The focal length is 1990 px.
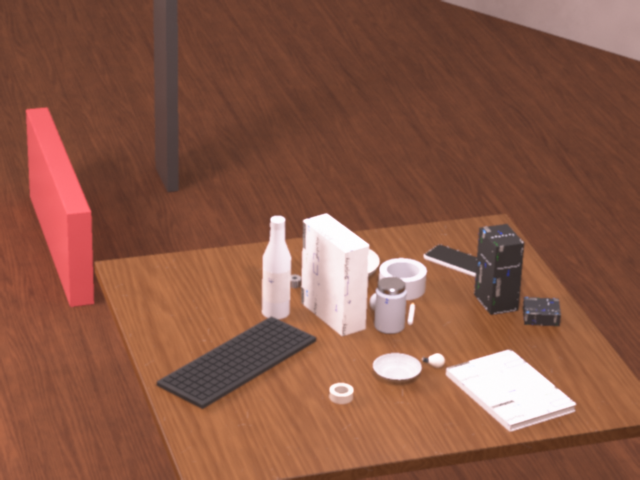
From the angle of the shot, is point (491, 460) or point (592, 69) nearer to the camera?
point (491, 460)

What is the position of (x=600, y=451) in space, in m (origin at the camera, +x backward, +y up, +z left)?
(-5.145, -0.546, -0.724)

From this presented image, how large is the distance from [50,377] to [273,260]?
1.295 meters

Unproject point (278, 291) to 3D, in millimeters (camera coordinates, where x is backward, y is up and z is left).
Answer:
(-4327, -112, 90)

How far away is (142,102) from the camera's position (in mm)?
6944

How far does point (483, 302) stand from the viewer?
14.531ft

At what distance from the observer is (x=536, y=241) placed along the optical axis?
6134 mm

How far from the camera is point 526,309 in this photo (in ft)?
14.331

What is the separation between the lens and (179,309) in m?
4.384

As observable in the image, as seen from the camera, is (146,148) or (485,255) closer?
(485,255)

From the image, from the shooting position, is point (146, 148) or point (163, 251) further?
point (146, 148)

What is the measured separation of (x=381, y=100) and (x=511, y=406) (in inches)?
121.44

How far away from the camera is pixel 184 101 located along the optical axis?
22.838 ft

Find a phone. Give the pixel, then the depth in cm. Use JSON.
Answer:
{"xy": [452, 259], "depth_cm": 460.2}

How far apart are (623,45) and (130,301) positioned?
11.443ft

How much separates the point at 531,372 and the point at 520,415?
16.8 cm

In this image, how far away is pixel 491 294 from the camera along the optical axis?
4.379 meters

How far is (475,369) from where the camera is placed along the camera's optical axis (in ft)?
13.682
